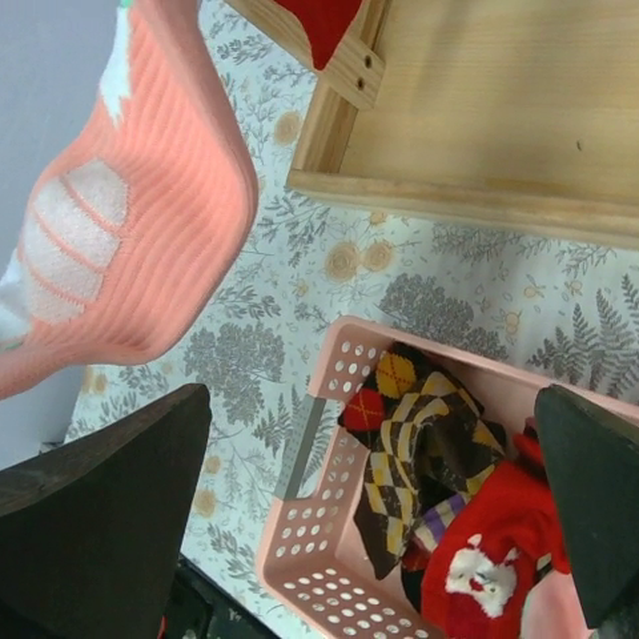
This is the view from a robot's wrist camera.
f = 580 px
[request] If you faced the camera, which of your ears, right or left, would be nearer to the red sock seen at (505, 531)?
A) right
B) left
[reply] B
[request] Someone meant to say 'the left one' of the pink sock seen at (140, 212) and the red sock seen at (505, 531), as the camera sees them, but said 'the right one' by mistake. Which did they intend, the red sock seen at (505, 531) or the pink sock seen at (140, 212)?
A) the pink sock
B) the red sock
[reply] A
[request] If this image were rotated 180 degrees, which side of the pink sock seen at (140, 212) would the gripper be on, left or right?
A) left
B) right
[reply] A
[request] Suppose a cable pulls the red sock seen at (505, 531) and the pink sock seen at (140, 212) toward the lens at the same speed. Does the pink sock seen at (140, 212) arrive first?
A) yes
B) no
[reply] A
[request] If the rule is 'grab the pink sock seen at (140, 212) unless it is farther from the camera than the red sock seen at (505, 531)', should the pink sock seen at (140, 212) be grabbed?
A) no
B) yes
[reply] B
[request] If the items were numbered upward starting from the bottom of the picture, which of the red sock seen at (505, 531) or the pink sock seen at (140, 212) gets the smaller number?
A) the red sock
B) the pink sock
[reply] A
